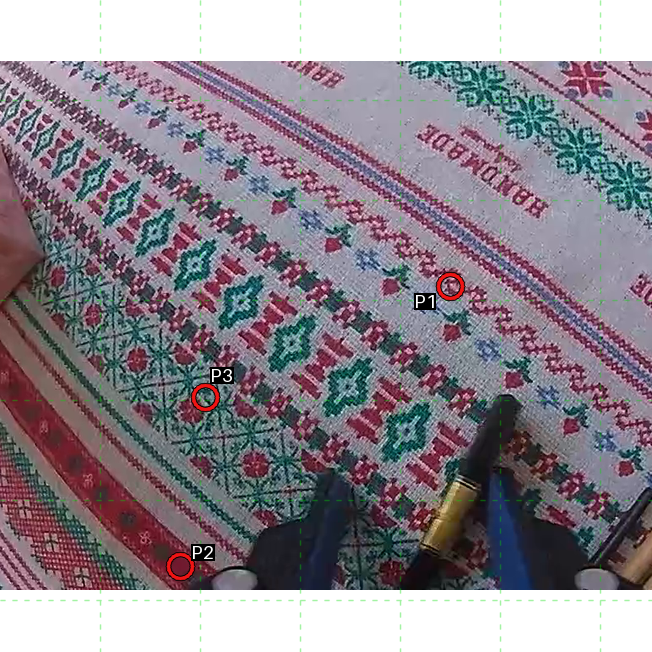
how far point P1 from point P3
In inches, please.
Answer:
2.6 inches
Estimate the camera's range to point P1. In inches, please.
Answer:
4.9 inches
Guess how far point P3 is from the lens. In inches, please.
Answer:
5.1 inches
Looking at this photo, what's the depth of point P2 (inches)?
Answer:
4.8 inches
